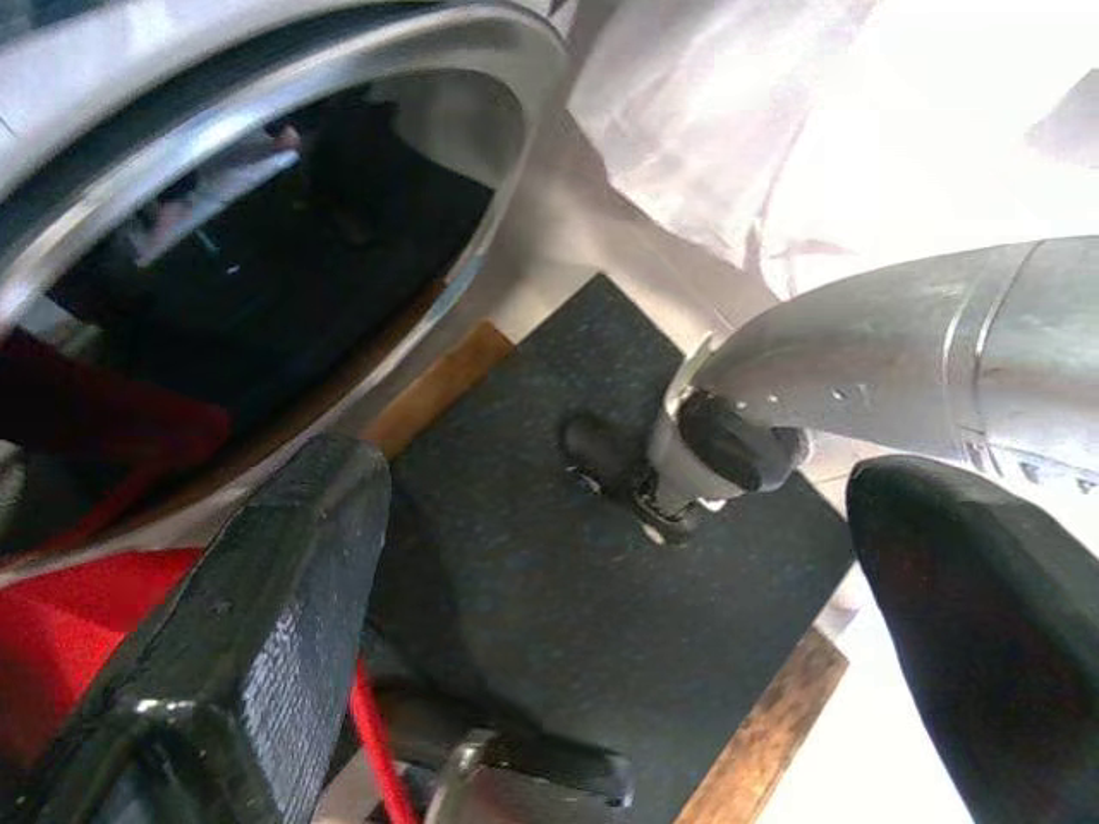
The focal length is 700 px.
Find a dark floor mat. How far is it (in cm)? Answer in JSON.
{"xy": [567, 689], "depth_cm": 72.1}
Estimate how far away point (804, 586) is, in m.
0.820
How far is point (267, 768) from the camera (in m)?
0.061
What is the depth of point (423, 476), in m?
0.743
